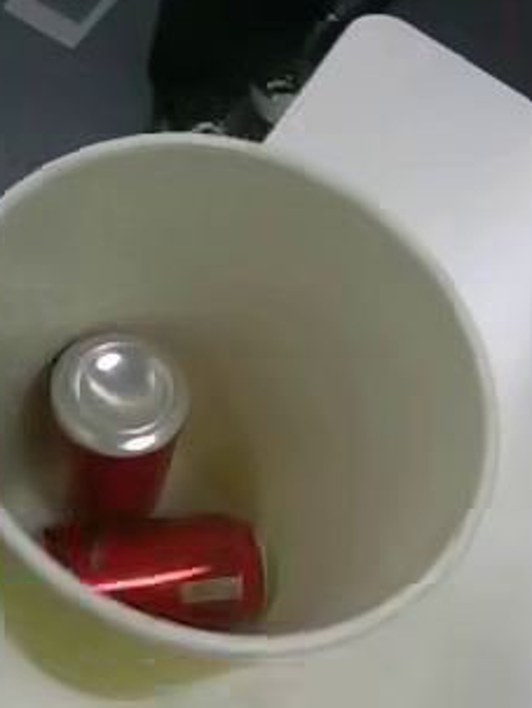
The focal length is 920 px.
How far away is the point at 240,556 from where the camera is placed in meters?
0.450

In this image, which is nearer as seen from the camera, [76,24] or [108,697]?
[108,697]

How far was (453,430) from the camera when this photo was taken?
0.368 meters

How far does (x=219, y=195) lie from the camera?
0.394m

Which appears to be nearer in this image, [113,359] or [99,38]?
[113,359]

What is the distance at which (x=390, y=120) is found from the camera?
0.798 meters

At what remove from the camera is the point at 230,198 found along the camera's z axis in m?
0.395

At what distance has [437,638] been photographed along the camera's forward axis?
0.562 m

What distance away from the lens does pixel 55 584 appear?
26.8 cm

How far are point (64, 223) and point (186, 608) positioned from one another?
0.186m

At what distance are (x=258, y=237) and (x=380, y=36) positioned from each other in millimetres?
501

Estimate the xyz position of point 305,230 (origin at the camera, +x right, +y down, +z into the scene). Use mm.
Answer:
(16, -50, 402)

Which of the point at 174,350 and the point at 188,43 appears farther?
the point at 188,43

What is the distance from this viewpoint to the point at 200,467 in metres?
0.529

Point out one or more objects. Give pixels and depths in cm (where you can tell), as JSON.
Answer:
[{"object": "green bin", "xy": [99, 638]}, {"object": "can", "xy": [118, 423], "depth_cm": 41.1}]

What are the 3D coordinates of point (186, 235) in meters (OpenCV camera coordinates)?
(-0.035, -0.049, 0.407)

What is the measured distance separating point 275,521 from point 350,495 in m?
0.075

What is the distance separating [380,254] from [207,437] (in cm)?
17.1
